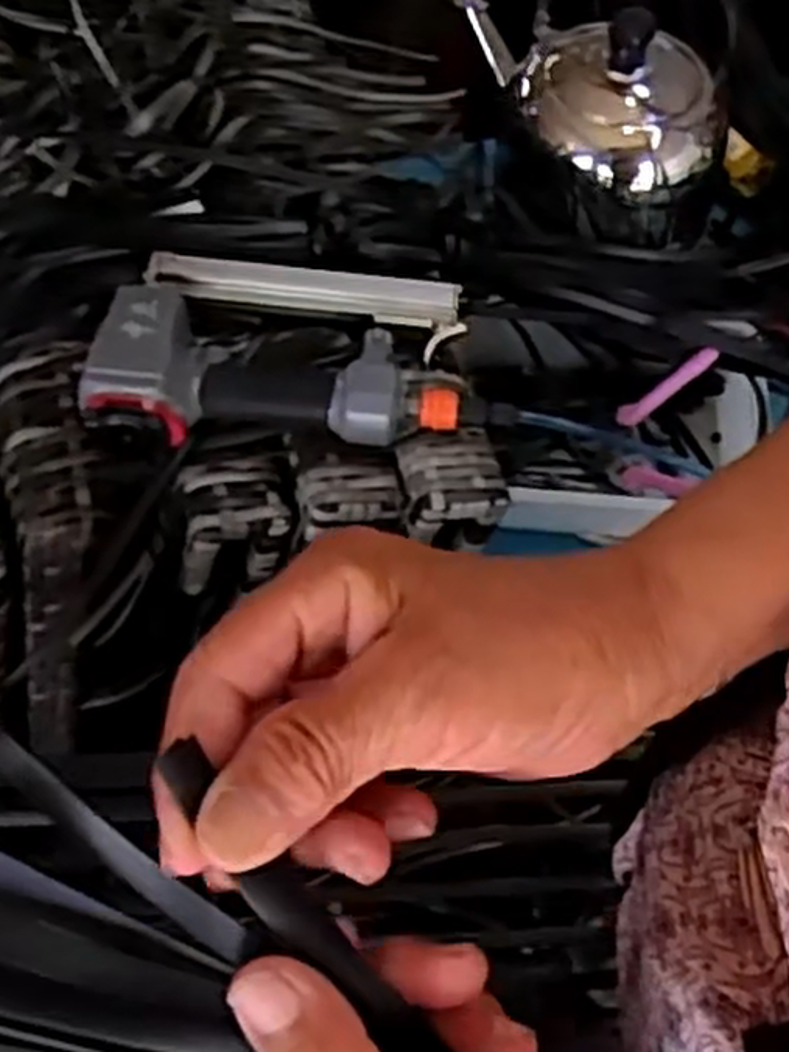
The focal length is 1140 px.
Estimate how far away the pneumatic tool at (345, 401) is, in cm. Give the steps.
Opposite edges: (81, 371), (488, 412)
Real size across the view ≈ 27.4 cm
Size in pixels = √((488 - 81)² + (412 - 371)²) = 409 px
Depth = focal length × real size / size in pixels = 1140 × 27.4 / 409 = 76.4 cm
